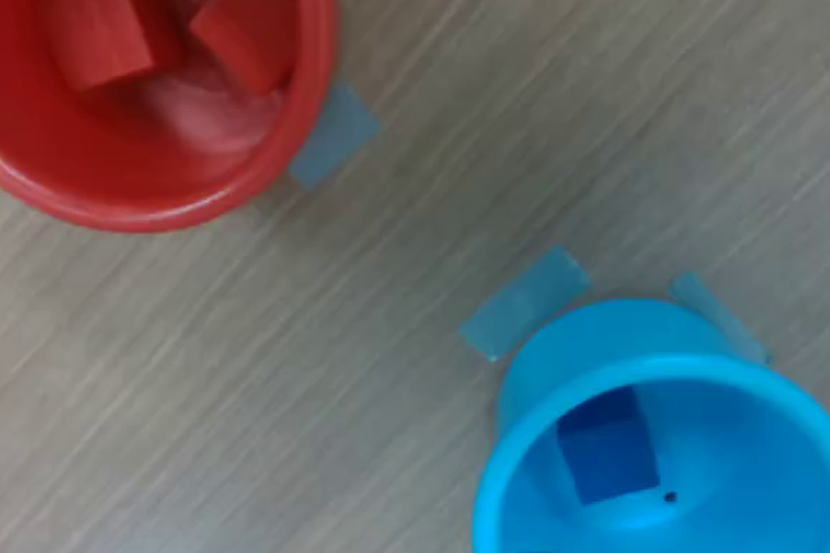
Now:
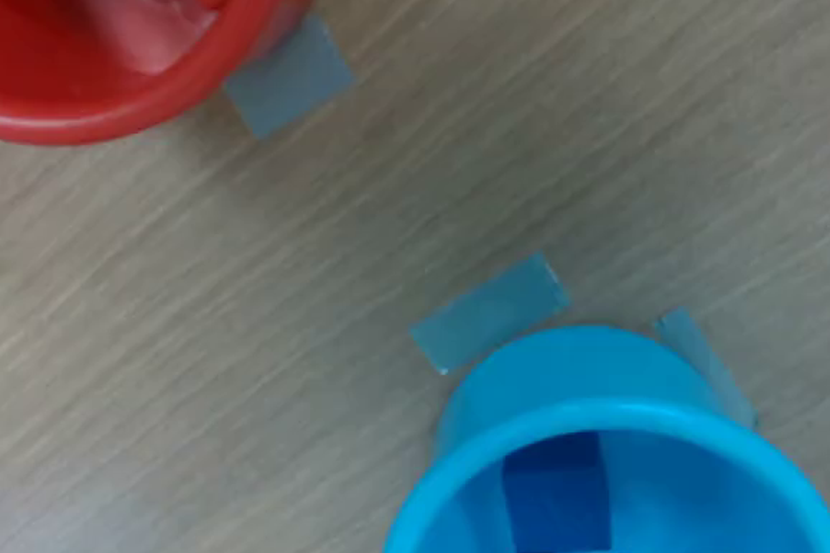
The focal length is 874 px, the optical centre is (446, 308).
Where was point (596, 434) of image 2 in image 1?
[631, 389]
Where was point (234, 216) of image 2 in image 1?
[296, 257]
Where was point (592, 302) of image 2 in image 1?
[610, 279]
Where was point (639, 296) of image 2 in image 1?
[650, 267]
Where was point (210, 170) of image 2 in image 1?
[270, 222]
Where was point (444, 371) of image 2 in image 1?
[493, 358]
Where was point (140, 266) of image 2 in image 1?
[223, 313]
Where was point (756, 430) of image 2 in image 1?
[768, 365]
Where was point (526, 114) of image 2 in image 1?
[528, 130]
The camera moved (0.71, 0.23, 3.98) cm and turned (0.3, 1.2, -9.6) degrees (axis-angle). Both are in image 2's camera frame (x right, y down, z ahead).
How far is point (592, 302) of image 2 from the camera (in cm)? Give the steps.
In image 1: (610, 279)
Lens distortion: small
Without the rotation = (610, 279) rotated by (-0.3, -1.2, 9.6) degrees = (593, 310)
Disparity in y = 310 - 302 = 8 px, too small to triangulate
Depth ≈ 24.4 cm
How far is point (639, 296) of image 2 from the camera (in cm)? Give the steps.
In image 1: (650, 267)
Lens distortion: small
Without the rotation = (650, 267) rotated by (-0.3, -1.2, 9.6) degrees = (634, 305)
Disparity in y = 305 - 296 = 9 px, too small to triangulate
Depth ≈ 24.2 cm
